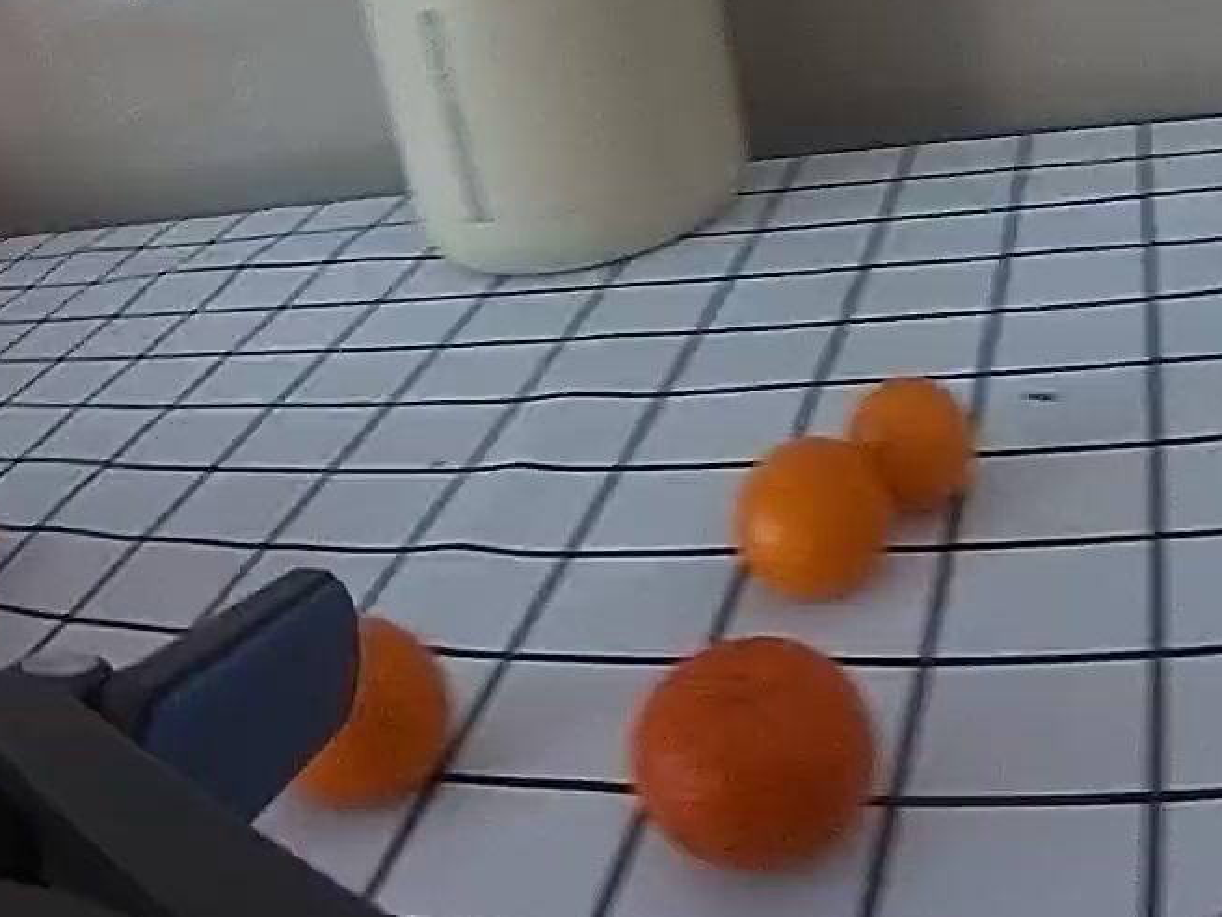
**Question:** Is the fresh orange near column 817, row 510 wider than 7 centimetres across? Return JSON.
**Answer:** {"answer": false}

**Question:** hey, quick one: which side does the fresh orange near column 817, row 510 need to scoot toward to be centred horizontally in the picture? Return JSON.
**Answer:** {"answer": "left"}

